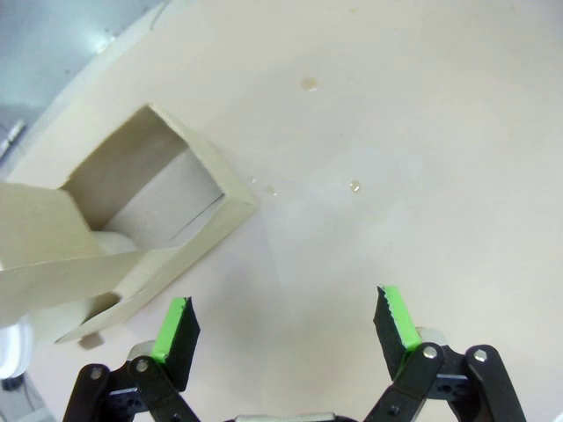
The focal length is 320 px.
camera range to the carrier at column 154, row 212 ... 10.7 inches.
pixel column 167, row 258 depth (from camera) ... 7.8 inches.
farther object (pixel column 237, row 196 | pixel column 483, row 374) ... Pixel column 237, row 196.
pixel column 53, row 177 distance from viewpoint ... 11.6 inches.
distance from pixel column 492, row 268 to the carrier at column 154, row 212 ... 11.8 inches.
